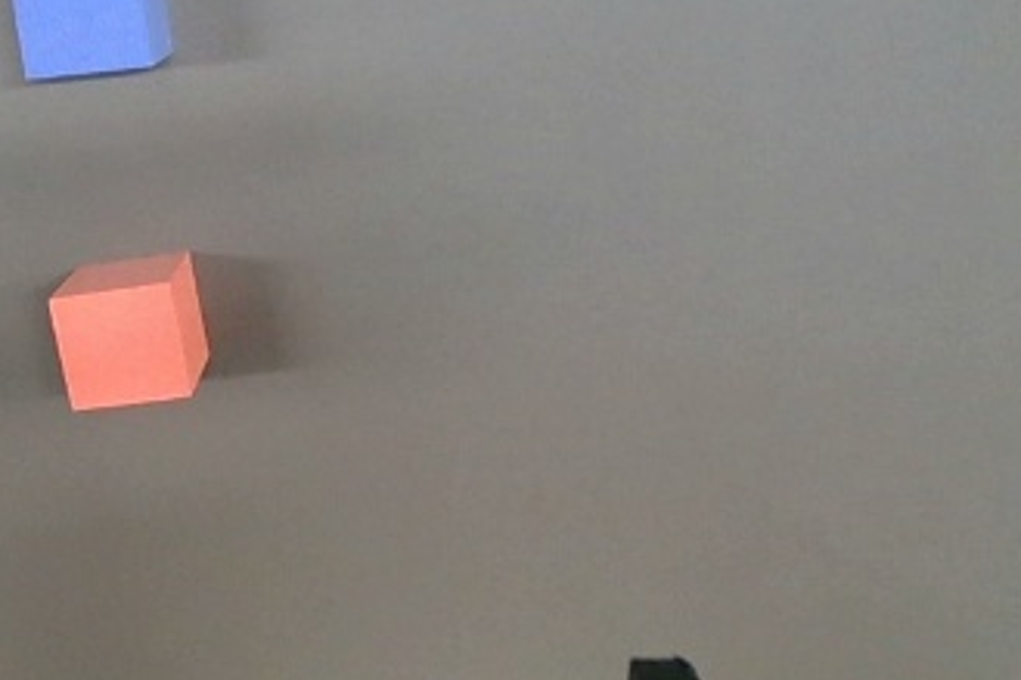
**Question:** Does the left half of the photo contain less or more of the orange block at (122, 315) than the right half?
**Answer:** More.

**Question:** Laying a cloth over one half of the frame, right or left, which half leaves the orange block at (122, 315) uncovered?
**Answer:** Right.

